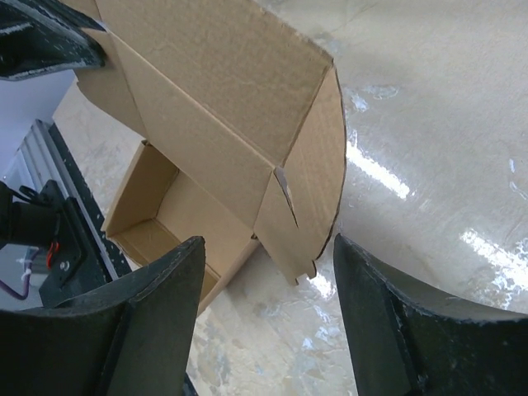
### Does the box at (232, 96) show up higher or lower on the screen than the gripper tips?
higher

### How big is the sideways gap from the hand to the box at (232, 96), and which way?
left: 12mm

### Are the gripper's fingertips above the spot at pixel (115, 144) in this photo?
no

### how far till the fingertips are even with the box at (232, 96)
22mm

